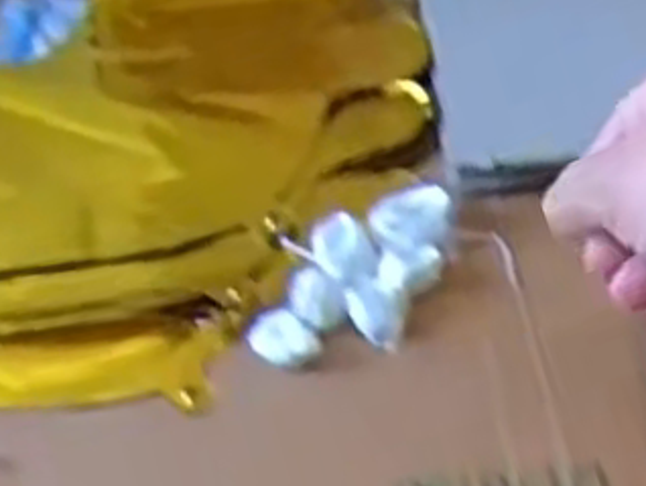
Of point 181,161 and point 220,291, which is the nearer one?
point 220,291

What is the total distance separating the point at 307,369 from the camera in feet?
1.458

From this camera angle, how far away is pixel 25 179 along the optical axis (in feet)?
1.726

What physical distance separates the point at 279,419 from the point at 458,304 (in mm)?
77

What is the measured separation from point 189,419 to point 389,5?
243 mm

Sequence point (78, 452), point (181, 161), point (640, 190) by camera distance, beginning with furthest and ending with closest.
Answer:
point (181, 161) > point (78, 452) > point (640, 190)

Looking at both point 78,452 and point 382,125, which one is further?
point 382,125

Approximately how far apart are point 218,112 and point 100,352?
12.7cm

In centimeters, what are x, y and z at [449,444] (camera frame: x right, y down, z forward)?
(4.0, 6.3, 41.9)

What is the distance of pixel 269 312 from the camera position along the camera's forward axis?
463 mm

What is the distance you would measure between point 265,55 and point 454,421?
213 millimetres

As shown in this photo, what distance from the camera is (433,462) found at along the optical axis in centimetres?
41.5

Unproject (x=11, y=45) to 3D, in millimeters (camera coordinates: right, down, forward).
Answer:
(-140, -88, 614)

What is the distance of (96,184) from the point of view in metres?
0.520

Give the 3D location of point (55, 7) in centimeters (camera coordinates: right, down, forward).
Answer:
(-12.4, -10.9, 63.3)

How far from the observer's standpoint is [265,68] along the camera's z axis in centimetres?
56.8

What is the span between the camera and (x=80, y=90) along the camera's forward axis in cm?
56.4

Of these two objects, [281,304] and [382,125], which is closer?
[281,304]

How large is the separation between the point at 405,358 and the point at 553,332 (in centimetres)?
5.1

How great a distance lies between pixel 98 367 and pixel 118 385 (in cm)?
1.1

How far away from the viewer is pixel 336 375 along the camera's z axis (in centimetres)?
44.1

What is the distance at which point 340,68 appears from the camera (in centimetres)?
56.0

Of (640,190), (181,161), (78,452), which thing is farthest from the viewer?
(181,161)
